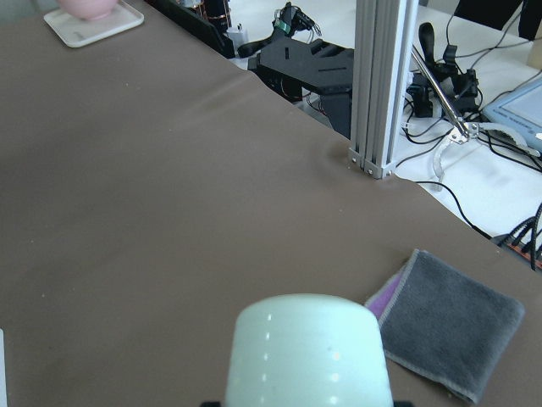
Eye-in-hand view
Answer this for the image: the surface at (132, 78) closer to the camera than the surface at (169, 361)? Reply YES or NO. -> NO
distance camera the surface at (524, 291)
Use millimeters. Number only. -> 423
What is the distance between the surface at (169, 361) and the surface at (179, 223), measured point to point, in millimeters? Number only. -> 195
